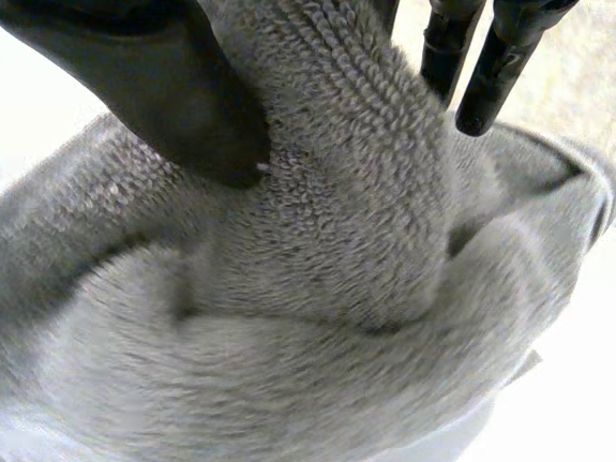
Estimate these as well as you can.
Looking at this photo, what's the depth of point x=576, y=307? 395 millimeters
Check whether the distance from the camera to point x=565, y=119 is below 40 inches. Yes
